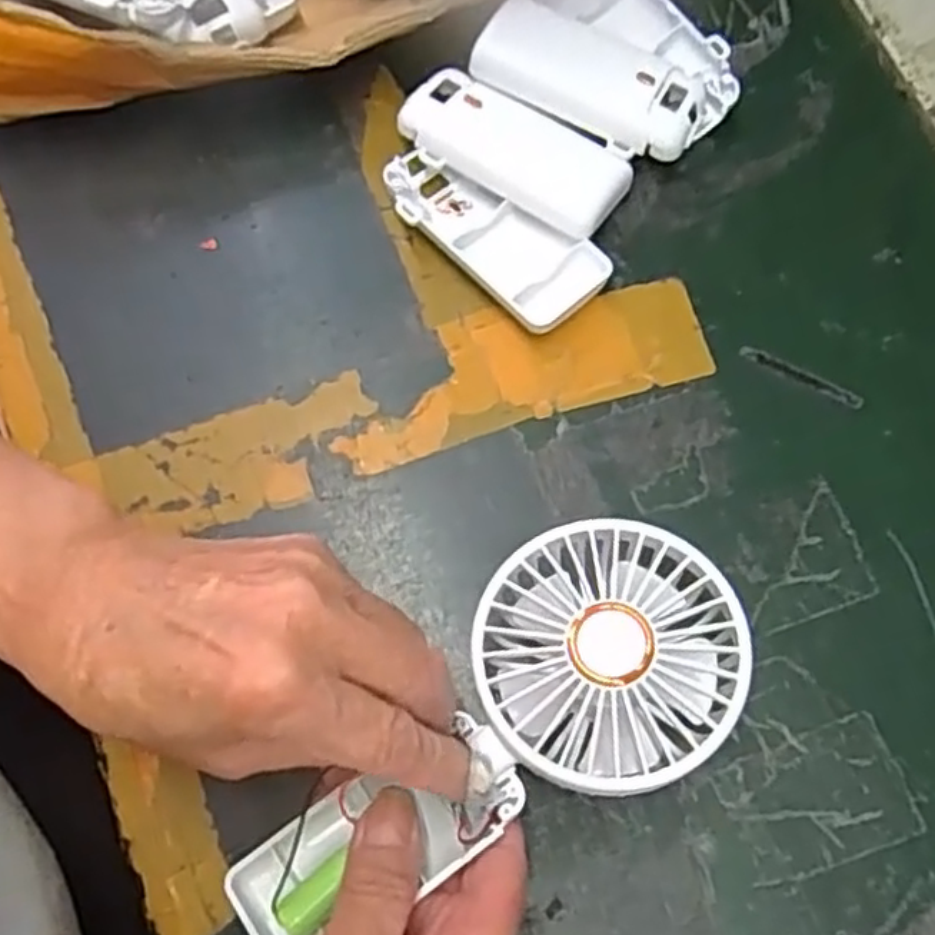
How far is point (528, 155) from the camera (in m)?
0.366
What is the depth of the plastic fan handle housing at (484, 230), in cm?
37.0
